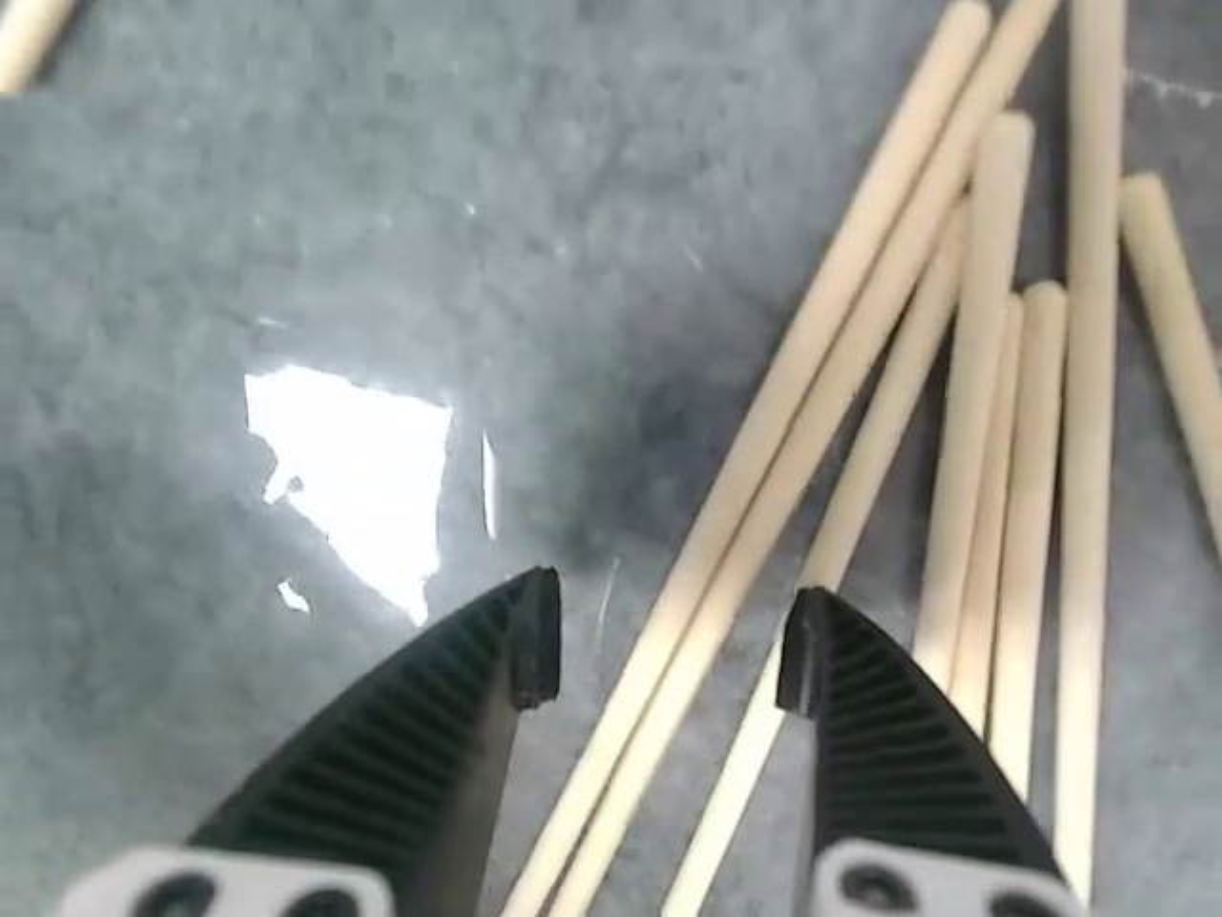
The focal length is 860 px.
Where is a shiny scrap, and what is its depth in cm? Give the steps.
Position in the image: (354, 470)
Opposite edges: (265, 487), (438, 501)
Size in pixels = √((438 - 265)² + (501 - 487)²) = 174 px
Physical size ≈ 2.5 cm
Distance = focal length · physical size / size in pixels = 860 · 2.5 / 174 = 12.4 cm
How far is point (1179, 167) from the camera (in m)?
0.102
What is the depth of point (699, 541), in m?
0.120
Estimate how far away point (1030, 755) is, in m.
0.128
